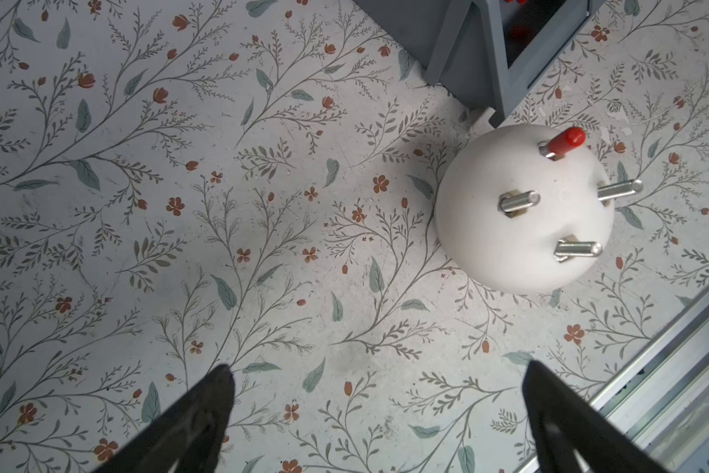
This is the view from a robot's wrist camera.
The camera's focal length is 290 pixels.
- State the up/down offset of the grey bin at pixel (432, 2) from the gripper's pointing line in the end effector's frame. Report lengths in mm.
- In the end effector frame, the vertical misalignment between the approach axis and the grey bin at pixel (432, 2) is 123 millimeters up.
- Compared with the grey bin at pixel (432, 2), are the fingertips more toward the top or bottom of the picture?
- The fingertips are nearer the bottom of the picture than the grey bin at pixel (432, 2).
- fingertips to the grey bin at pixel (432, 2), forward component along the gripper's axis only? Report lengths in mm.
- The approach-axis offset between the TCP and the grey bin at pixel (432, 2) is 205 millimeters.
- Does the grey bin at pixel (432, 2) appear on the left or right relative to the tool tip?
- With the gripper as reference, the grey bin at pixel (432, 2) sits to the right.
